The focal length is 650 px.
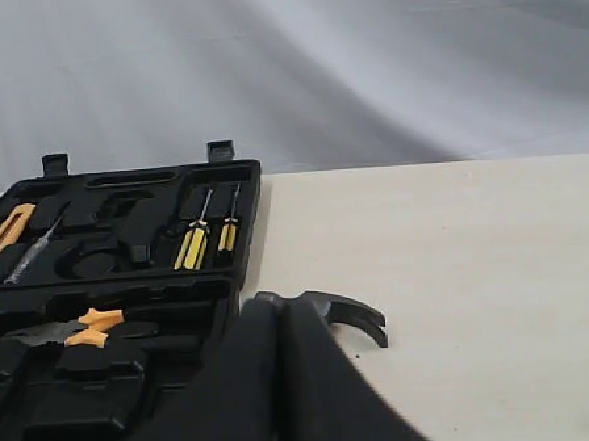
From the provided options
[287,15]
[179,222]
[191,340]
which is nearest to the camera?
[191,340]

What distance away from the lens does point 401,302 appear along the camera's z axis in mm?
487

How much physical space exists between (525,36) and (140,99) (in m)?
0.557

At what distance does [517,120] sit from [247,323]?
882 millimetres

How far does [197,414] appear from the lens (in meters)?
0.077

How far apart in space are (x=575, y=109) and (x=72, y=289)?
2.312ft

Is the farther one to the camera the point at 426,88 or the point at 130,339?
the point at 426,88

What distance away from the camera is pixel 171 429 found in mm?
73

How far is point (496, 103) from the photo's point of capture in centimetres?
90.5

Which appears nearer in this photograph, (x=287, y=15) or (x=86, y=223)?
(x=86, y=223)

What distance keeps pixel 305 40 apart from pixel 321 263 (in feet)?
1.514

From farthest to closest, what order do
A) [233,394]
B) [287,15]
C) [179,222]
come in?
1. [287,15]
2. [179,222]
3. [233,394]

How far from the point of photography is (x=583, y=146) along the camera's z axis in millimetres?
916

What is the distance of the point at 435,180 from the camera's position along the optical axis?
65.7cm

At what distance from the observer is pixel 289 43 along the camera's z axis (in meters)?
0.911

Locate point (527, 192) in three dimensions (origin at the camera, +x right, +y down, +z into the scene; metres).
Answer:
(0.215, -0.027, 0.613)

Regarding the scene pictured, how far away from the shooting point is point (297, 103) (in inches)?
37.87

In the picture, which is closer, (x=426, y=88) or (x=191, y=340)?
(x=191, y=340)

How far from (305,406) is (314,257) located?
473 millimetres

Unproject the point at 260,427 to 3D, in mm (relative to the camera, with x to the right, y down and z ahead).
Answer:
(-4, 23, 75)

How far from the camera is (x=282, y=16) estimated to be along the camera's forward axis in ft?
2.922

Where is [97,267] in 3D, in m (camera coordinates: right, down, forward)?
(-0.162, 0.039, 0.532)

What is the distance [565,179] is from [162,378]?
42.5 cm
